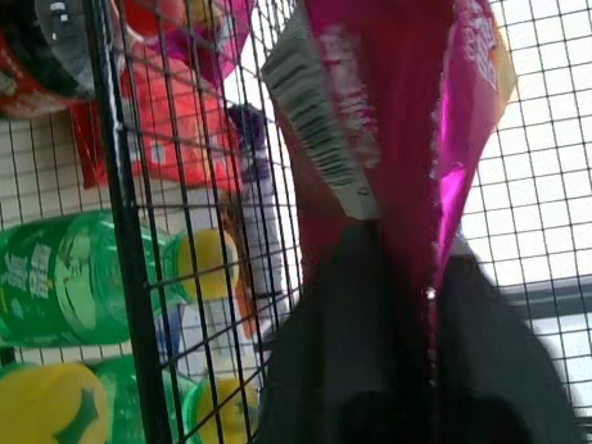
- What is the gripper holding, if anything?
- A shiny magenta-pink snack bag
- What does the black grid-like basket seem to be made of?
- Metal wire
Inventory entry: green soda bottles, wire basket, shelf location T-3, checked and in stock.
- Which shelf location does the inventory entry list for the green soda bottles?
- T-3
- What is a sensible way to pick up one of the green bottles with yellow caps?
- Grip it firmly around the body
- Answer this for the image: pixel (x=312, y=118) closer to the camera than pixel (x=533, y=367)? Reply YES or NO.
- NO
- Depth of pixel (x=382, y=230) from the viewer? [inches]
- It's about 3.0 in away.
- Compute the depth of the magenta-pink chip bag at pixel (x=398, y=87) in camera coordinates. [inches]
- I'd say 2.9 in.
